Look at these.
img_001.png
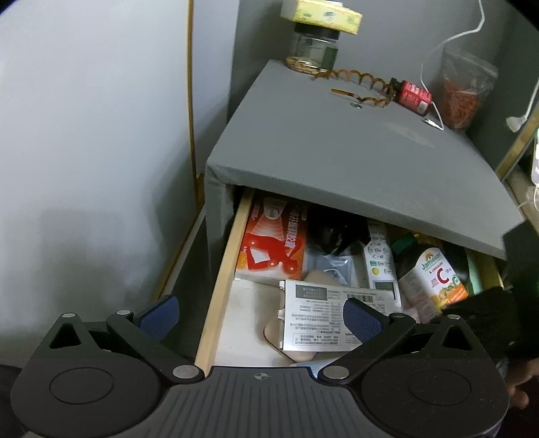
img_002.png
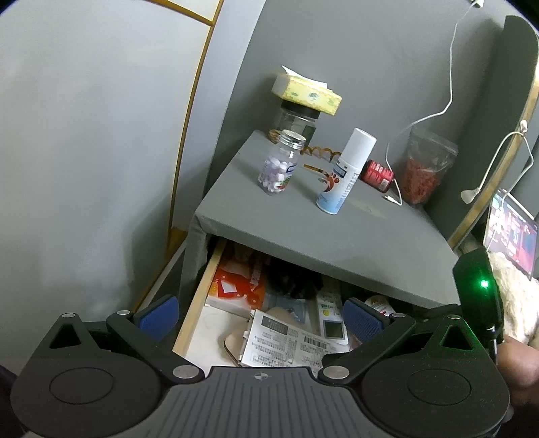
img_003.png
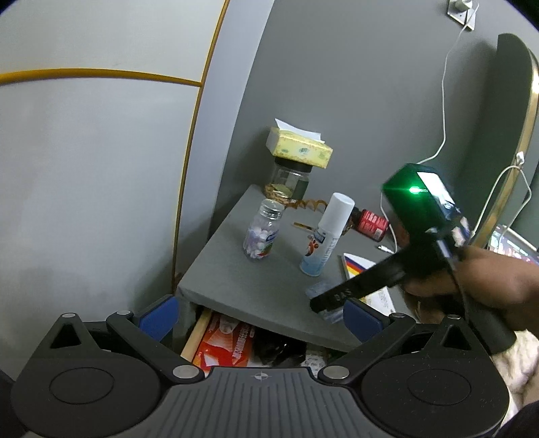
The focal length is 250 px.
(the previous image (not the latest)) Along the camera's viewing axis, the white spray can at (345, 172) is 324 mm out.
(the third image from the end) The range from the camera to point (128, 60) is 198 mm.
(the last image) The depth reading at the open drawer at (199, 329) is 336 mm.
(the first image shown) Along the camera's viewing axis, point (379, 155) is 260 mm out.
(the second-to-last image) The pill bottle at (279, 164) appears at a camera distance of 320 mm.
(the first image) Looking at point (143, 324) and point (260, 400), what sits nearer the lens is point (260, 400).
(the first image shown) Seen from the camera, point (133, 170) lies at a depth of 297 mm.
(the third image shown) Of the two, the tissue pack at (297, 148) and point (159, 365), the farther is the tissue pack at (297, 148).
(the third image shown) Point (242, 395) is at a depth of 51 mm.
